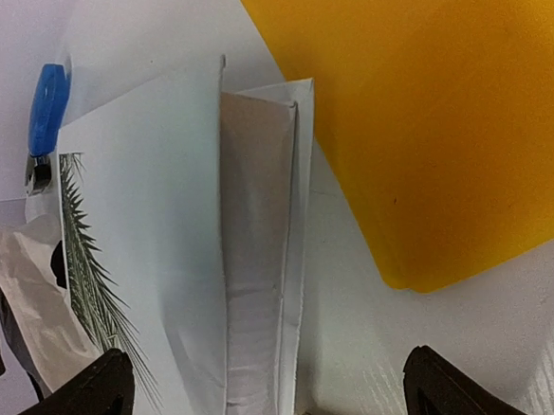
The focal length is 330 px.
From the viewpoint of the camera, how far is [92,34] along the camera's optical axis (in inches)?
11.35

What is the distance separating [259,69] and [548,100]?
0.397 ft

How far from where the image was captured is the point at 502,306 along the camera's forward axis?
0.089 metres

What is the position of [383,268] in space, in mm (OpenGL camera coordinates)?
(40, -23, -117)

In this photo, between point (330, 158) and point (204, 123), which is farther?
point (330, 158)

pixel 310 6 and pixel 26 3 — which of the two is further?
pixel 26 3

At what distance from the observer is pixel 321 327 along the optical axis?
13.9 centimetres

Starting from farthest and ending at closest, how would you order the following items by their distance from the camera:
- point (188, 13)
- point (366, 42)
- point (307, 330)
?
1. point (188, 13)
2. point (307, 330)
3. point (366, 42)

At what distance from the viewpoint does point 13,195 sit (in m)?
0.722

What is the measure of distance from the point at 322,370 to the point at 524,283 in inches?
3.85

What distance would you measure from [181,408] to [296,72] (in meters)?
0.153

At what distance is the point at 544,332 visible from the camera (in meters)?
0.079

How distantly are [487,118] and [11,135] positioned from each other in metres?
0.795

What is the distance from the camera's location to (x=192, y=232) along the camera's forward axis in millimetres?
101

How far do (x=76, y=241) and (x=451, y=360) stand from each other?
0.223 metres

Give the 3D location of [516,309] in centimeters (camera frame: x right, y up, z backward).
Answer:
(8.1, -3.4, -8.6)

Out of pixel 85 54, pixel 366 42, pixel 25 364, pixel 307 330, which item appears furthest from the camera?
pixel 25 364

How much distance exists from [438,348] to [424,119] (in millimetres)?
83

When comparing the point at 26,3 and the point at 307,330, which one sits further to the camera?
the point at 26,3

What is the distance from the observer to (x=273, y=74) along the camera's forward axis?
0.139m

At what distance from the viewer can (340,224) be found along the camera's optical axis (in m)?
0.128

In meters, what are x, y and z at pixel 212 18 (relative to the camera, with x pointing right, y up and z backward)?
(-0.036, 0.107, -0.161)

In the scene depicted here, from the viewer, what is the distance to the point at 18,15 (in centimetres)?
32.7
